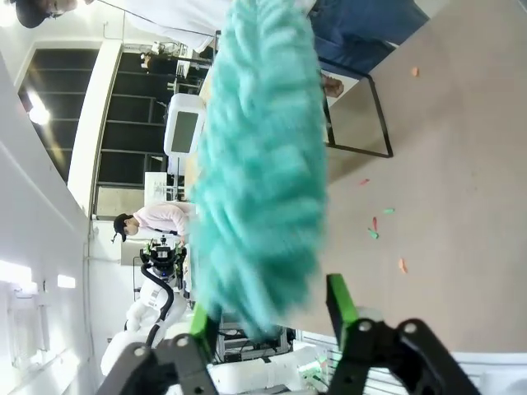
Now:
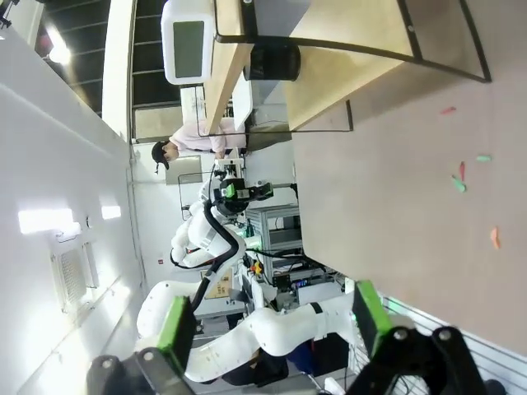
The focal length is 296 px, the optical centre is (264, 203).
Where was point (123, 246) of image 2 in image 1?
[75, 318]
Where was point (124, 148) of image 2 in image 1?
[84, 222]
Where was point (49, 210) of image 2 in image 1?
[11, 264]
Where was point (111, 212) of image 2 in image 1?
[66, 282]
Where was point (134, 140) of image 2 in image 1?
[94, 216]
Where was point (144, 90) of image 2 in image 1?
[109, 169]
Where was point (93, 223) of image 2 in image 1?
[49, 288]
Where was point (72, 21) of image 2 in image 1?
[52, 85]
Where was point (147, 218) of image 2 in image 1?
[100, 295]
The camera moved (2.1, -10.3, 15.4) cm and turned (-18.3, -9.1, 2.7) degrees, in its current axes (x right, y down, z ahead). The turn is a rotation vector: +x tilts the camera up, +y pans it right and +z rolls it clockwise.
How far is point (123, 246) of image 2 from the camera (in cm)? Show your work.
Same point in image 1: (75, 318)
Lens distortion: too large to triangulate
Depth: about 445.5 cm
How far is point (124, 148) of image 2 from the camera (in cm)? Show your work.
Same point in image 1: (84, 222)
Lens distortion: too large to triangulate
Depth: about 487.2 cm
